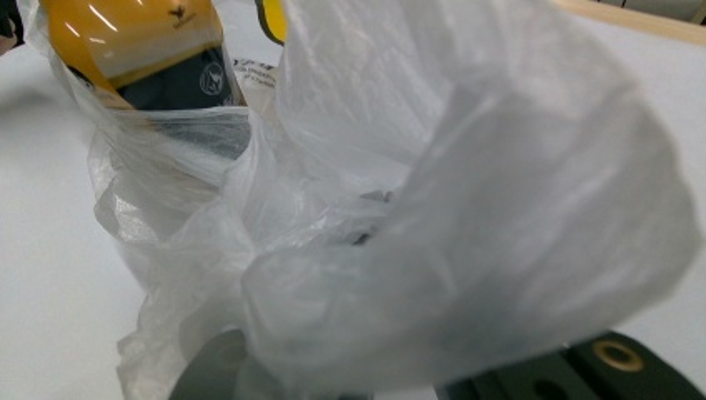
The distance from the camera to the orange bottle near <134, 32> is 0.123 m.
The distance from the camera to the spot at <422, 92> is 0.263 m.
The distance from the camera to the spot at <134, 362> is 0.178 m.
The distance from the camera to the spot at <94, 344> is 0.186 m.
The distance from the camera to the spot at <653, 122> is 0.236 m.
